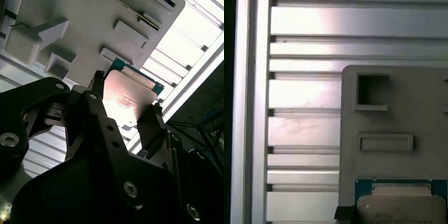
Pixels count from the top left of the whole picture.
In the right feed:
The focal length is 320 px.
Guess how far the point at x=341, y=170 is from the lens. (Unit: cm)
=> 34.3
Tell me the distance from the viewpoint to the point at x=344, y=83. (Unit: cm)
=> 34.4
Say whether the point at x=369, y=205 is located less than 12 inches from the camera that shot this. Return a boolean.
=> True
